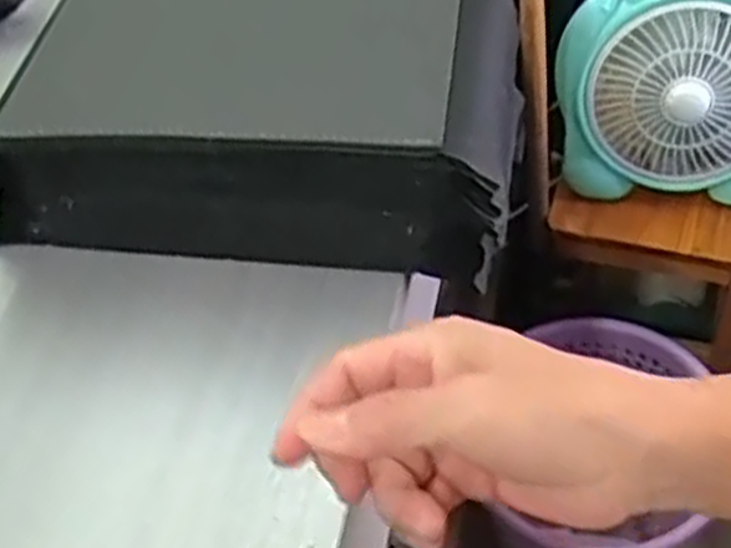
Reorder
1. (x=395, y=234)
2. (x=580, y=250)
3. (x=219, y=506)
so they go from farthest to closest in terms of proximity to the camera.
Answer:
(x=580, y=250) > (x=395, y=234) > (x=219, y=506)

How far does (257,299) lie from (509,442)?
24.1 centimetres

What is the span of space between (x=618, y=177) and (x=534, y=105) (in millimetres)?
138

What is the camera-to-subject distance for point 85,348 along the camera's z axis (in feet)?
1.723

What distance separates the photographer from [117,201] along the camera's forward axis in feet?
1.742

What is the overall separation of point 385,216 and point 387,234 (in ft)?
0.052

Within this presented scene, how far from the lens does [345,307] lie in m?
0.528

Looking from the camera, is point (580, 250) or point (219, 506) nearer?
point (219, 506)

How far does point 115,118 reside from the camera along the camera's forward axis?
1.623 feet

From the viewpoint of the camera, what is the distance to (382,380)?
0.366 meters

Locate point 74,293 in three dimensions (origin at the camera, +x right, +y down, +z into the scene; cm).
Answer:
(-16.0, 1.1, 55.3)

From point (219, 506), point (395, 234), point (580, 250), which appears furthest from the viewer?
point (580, 250)

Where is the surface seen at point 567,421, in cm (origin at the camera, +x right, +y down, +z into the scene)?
(6.8, 5.0, 32.5)

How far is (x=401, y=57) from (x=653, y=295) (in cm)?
95.1

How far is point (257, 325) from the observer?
526mm

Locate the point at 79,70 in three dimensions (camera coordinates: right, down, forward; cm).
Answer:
(-14.5, -10.3, 51.3)

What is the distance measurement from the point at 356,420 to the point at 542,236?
682 millimetres

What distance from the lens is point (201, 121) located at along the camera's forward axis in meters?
0.496

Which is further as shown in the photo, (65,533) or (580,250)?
(580,250)

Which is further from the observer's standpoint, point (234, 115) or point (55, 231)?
point (55, 231)

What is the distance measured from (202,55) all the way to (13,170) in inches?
4.43

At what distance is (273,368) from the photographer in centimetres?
50.6

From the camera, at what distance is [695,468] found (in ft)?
1.070
